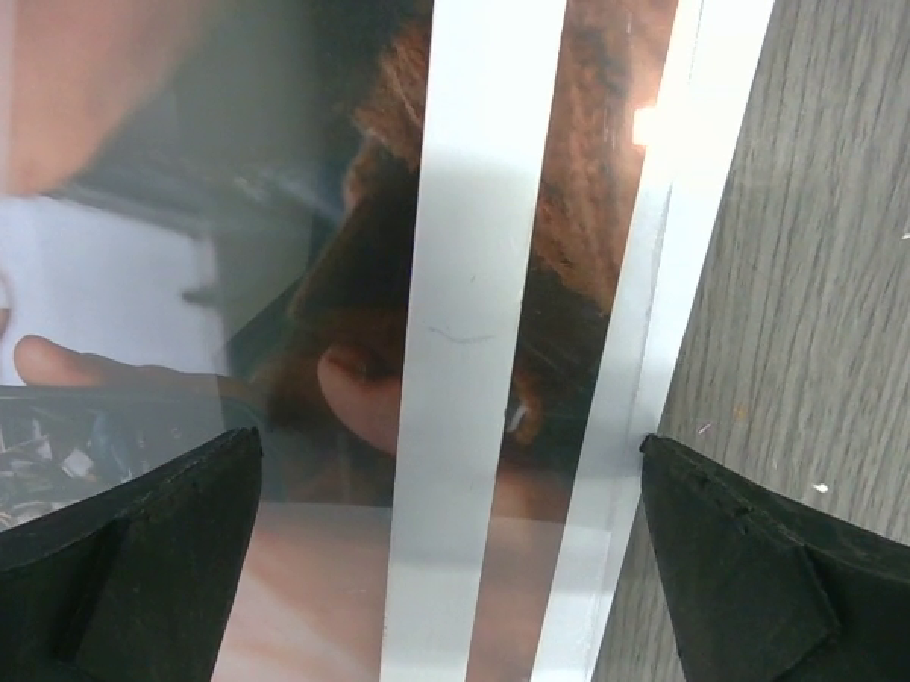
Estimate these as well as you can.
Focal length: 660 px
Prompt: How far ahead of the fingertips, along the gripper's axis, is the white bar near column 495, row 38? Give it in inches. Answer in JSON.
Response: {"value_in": 1.7}

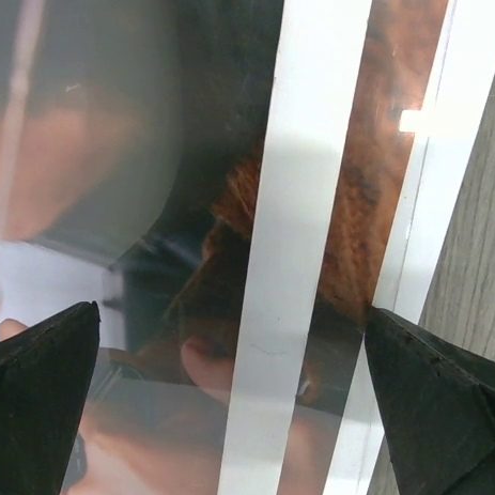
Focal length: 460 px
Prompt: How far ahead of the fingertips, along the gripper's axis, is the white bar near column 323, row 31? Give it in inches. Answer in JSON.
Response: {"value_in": 1.9}

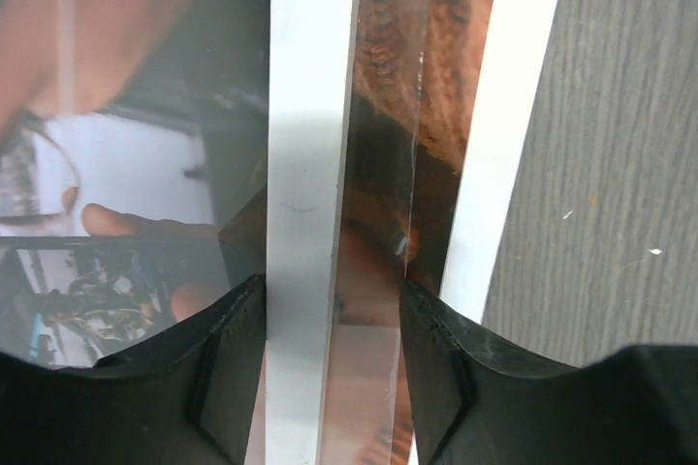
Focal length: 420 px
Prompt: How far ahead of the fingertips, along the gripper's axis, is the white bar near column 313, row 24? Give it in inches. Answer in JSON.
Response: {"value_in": 1.2}

